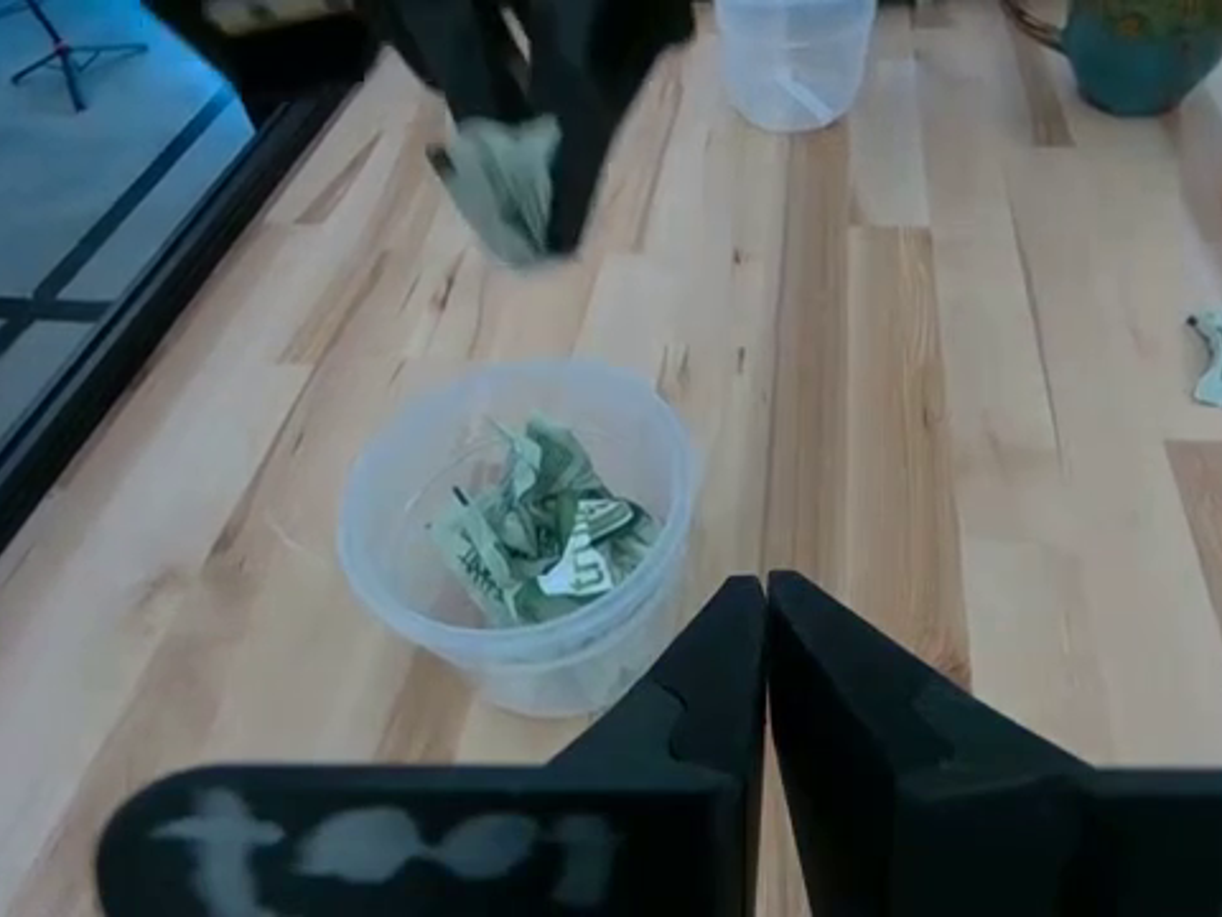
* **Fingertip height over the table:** 173 millimetres
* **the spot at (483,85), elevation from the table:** 191 millimetres
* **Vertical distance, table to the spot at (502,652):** 80 millimetres
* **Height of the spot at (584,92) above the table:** 189 millimetres
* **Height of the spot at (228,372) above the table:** 0 millimetres
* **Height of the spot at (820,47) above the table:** 50 millimetres
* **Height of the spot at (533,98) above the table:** 188 millimetres
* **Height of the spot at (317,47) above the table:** 177 millimetres
